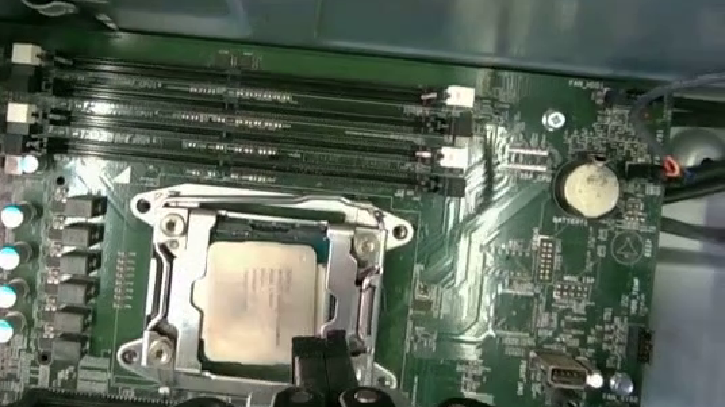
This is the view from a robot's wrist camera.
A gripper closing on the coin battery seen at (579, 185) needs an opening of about 1 in.
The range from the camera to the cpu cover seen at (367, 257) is 7 in.
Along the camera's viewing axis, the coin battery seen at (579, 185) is 8 in out.
